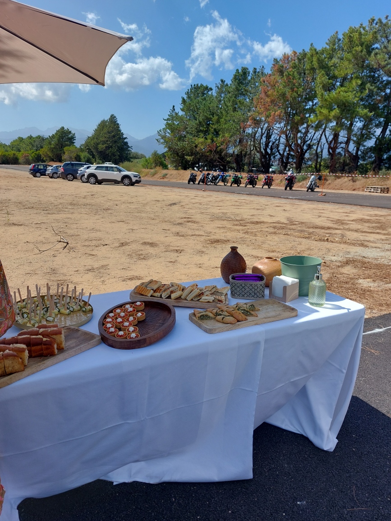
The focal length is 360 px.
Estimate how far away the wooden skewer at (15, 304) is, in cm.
180.5
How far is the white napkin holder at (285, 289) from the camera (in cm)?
208.2
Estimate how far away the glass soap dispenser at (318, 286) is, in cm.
201.4
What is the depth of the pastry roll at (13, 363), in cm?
128.6
